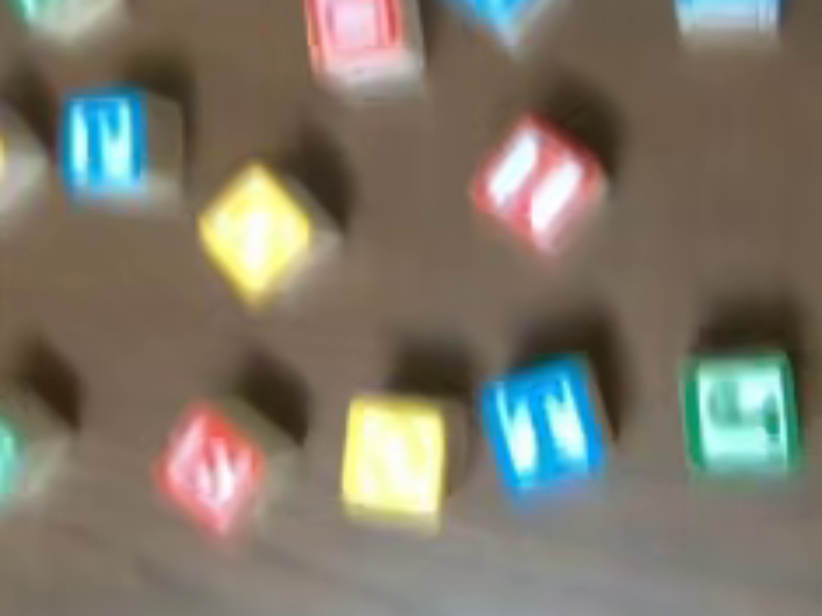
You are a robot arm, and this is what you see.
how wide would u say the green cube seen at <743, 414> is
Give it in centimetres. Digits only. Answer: 2.9
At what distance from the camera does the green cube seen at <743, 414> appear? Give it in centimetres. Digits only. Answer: 31.4
